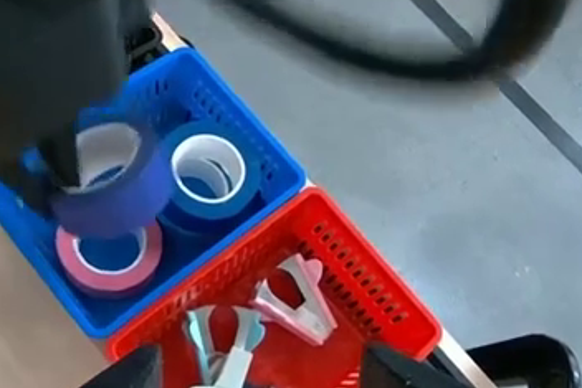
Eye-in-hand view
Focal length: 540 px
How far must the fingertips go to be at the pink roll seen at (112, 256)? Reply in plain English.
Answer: About 9.1in from the pink roll seen at (112, 256).
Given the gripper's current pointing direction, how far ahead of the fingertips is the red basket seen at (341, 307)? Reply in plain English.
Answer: 8.5in.
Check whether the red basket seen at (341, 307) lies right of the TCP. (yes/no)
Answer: Yes.
